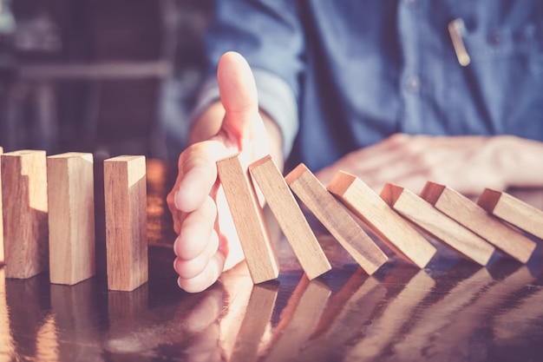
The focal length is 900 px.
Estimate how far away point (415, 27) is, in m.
0.871
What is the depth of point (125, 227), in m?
0.469
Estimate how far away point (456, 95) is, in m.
0.893
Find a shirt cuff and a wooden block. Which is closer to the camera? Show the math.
Shirt cuff: at (267, 102), depth ≈ 83.9 cm
Wooden block: at (125, 221), depth ≈ 46.9 cm
Comparison: 46.9 < 83.9
Answer: wooden block
